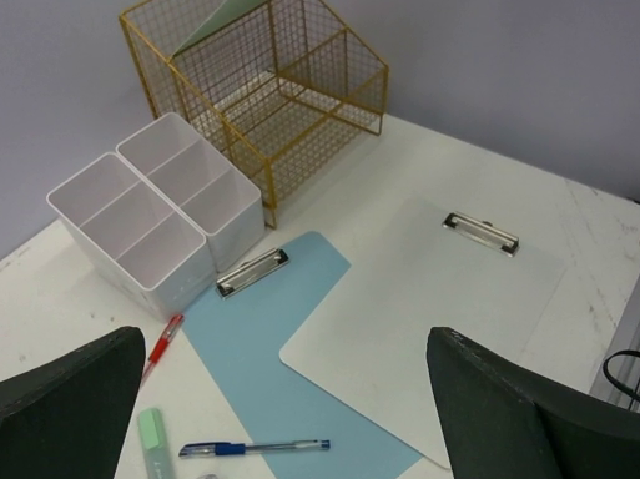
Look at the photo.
Trimming the picture from its right side, which would disappear sooner: the green highlighter at column 156, row 463 or the blue pen at column 256, row 448?
The blue pen.
Suppose this picture is shown in a mirrored, selfie-style preview. Does the blue pen at column 256, row 448 appear on the left or right side of the green highlighter at column 156, row 463?
Left.
Scanning the camera image from right to left, does the red pen at column 162, row 341 show up later than the gripper?
Yes.
